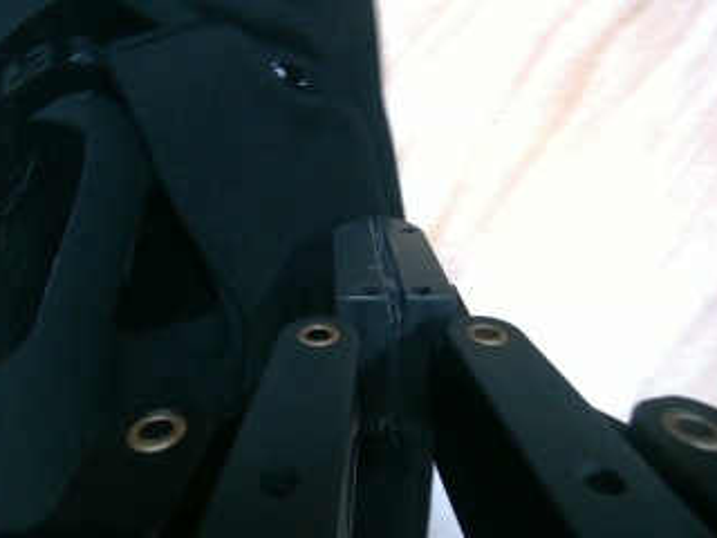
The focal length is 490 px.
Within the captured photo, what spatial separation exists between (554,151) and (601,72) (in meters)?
0.034

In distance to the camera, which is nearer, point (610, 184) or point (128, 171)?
point (128, 171)

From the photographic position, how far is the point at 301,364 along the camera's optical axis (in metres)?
0.069

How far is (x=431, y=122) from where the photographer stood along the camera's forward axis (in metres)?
0.130

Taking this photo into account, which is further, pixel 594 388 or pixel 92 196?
pixel 594 388

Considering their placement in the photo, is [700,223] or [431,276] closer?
[431,276]

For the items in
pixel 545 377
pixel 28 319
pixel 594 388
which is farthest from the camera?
pixel 594 388

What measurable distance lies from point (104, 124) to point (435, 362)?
8.4 cm

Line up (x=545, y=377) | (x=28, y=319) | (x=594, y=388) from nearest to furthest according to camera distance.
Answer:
(x=545, y=377), (x=28, y=319), (x=594, y=388)

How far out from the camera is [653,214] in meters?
0.136

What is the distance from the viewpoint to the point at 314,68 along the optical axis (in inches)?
4.65

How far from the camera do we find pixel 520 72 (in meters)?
0.140

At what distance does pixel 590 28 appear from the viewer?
150mm

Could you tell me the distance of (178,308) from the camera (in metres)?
0.098

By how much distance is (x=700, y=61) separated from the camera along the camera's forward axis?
0.156 meters

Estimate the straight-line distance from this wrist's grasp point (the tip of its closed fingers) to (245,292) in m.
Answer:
0.031

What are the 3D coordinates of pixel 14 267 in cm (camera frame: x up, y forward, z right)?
(0.0, 9.0, -6.6)

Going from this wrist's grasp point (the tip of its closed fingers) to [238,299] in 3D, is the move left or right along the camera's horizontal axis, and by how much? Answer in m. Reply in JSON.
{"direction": "left", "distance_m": 0.031}

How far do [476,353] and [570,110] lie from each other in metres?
0.099

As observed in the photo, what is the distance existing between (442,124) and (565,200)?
0.039 m

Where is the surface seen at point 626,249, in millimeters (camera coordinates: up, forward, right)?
(5, 131, 71)

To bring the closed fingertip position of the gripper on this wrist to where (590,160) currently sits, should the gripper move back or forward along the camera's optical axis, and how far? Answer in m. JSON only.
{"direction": "forward", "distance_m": 0.025}

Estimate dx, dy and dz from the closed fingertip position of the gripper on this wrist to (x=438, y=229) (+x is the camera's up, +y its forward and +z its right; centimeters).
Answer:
(1.2, 1.1, 1.4)

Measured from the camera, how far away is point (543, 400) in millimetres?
62

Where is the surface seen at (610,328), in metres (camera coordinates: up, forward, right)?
(-0.015, 0.124, 0.063)

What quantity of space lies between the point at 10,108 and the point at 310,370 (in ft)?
0.281

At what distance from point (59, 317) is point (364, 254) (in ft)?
0.195
